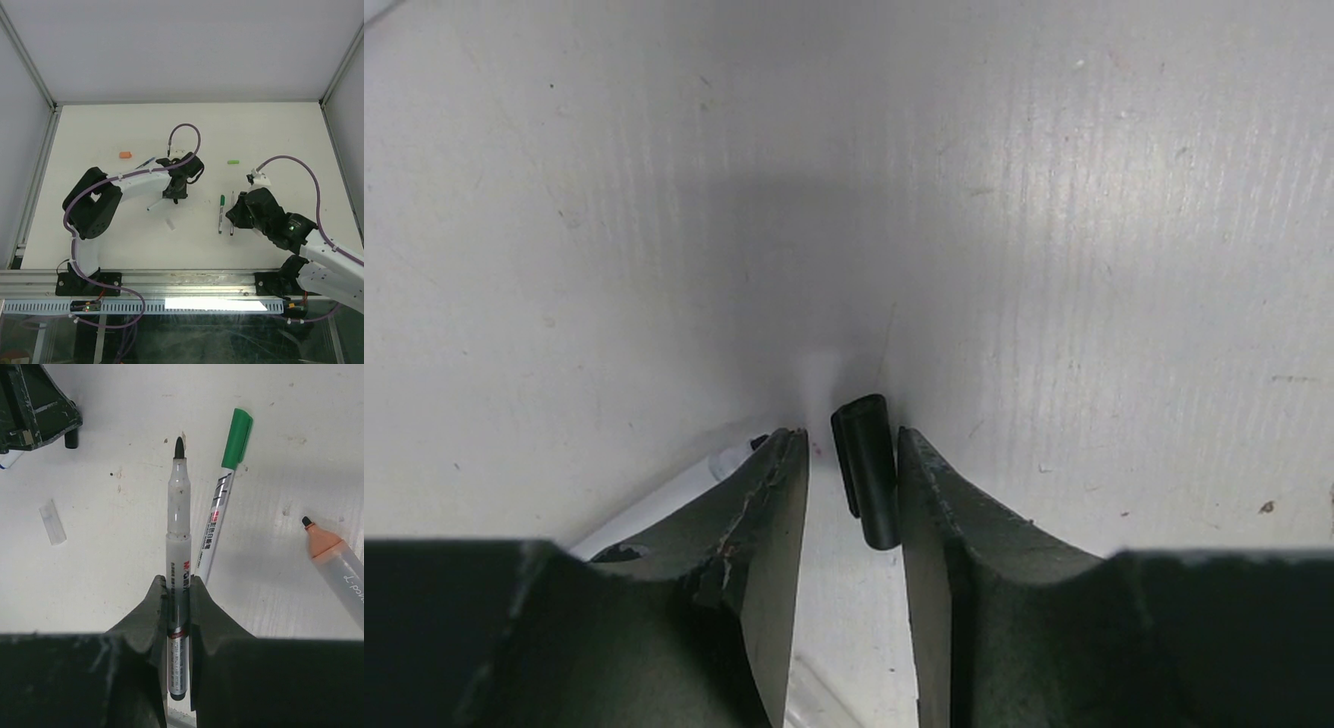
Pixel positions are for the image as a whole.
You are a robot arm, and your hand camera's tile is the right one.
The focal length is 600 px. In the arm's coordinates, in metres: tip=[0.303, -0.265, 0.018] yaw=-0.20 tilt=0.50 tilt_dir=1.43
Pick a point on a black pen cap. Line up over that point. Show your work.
Black pen cap: pixel (866, 472)
Going straight down, the gripper lands at: (850, 441)
Error right in the picture ≈ 0.003 m
Error up in the picture ≈ -0.006 m
Picture right, in the arm's axes = (cos(yaw), sin(yaw)) = (cos(-0.20), sin(-0.20)) = (0.980, -0.199)
Picture up, in the arm's axes = (-sin(yaw), cos(yaw)) = (0.199, 0.980)
Move = error right × picture right + error up × picture up = 0.003 × (0.980, -0.199) + (-0.006) × (0.199, 0.980) = (0.002, -0.006) m
Goal = tip + move = (0.303, -0.265) + (0.002, -0.006) = (0.305, -0.271) m
Length of the move = √(0.002² + (-0.006)²) = 0.006 m
Lined up to begin with (within 0.02 m)? 0.006 < 0.02, so yes
